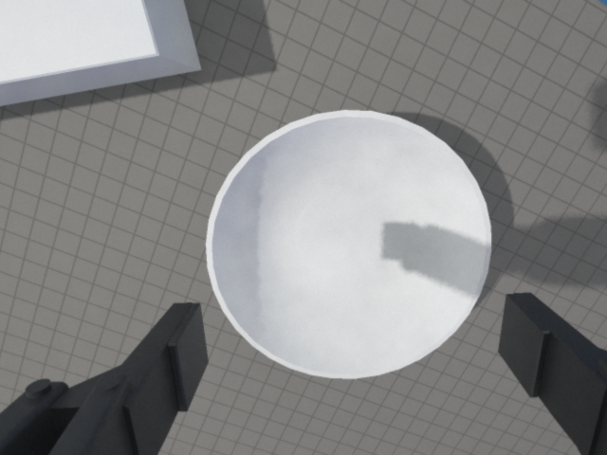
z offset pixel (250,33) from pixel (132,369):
0.115 m
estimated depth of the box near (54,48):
0.164 m
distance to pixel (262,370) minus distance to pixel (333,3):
0.069 m
